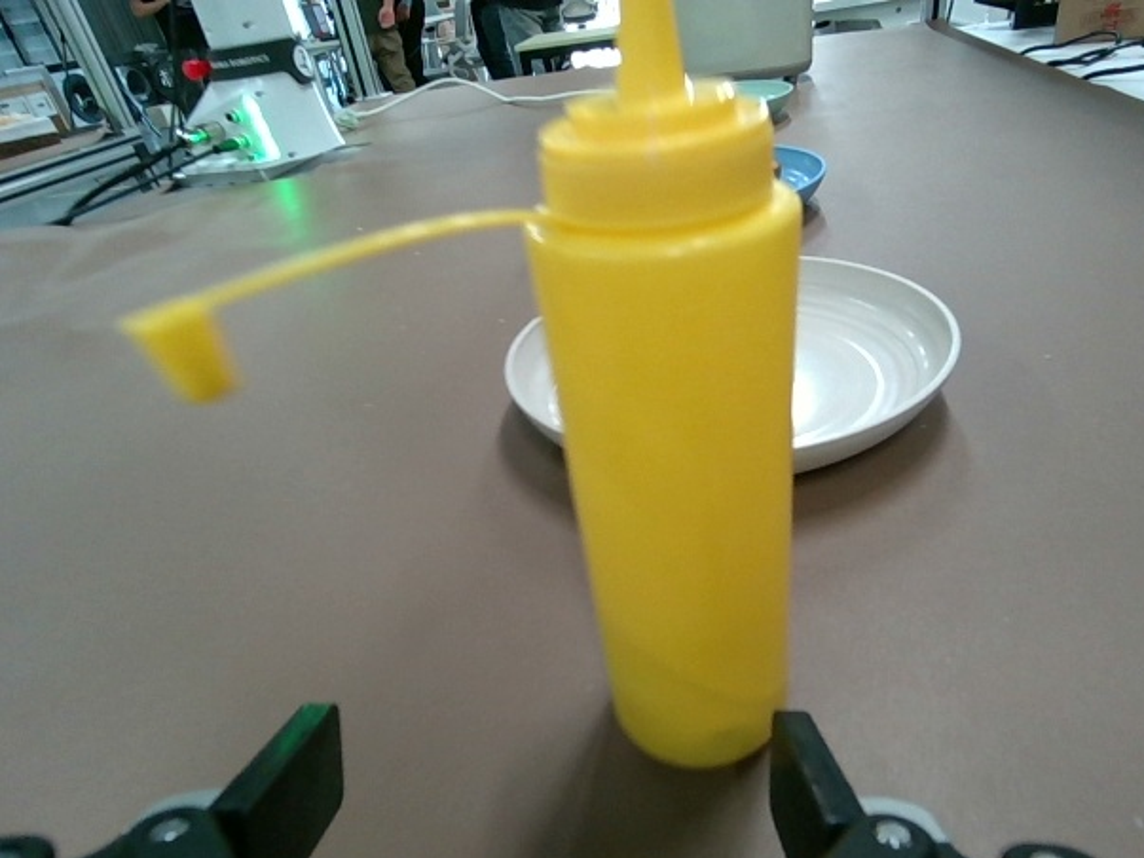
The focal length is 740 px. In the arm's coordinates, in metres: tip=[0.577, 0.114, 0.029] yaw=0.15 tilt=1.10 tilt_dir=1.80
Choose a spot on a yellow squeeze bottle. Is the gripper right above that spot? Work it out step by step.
Yellow squeeze bottle: at (683, 475)
Spot straight below the gripper: (587, 802)
Offset right in the picture ≈ 0.034 m
Offset up in the picture ≈ 0.004 m
Picture right, in the arm's axes = (cos(yaw), sin(yaw)) = (cos(0.15), sin(0.15)) = (0.989, 0.149)
Picture up, in the arm's axes = (-sin(yaw), cos(yaw)) = (-0.149, 0.989)
Move = offset right · picture right + offset up · picture up = 0.034 · (0.989, 0.149) + 0.004 · (-0.149, 0.989) = (0.033, 0.009) m
New position = tip + move = (0.577, 0.114) + (0.033, 0.009) = (0.610, 0.123) m
Length of the move = √(0.033² + 0.009²) = 0.034 m
Lined up (within 0.02 m)? 0.034 ≥ 0.02, so no
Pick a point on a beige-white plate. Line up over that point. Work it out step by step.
Beige-white plate: at (866, 363)
Spot straight below the gripper: (587, 802)
Offset right in the picture ≈ 0.125 m
Offset up in the picture ≈ 0.191 m
Picture right, in the arm's axes = (cos(yaw), sin(yaw)) = (cos(0.15), sin(0.15)) = (0.989, 0.149)
Picture up, in the arm's axes = (-sin(yaw), cos(yaw)) = (-0.149, 0.989)
Move = offset right · picture right + offset up · picture up = 0.125 · (0.989, 0.149) + 0.191 · (-0.149, 0.989) = (0.095, 0.208) m
New position = tip + move = (0.577, 0.114) + (0.095, 0.208) = (0.672, 0.322) m
Length of the move = √(0.095² + 0.208²) = 0.229 m
Lined up already (within 0.02 m)? 0.229 ≥ 0.02, so no
